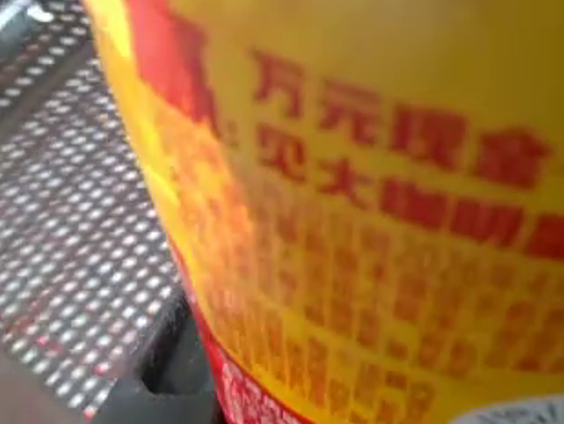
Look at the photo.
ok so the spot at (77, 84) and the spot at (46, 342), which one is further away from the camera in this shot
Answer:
The spot at (77, 84).
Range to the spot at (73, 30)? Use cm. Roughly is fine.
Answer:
About 44 cm.
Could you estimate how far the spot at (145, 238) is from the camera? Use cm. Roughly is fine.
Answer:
About 38 cm.
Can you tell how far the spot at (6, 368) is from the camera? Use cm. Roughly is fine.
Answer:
About 35 cm.
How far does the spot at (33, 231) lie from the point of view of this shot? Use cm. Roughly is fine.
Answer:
About 40 cm.
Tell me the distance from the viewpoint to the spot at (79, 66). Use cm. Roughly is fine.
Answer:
About 45 cm.
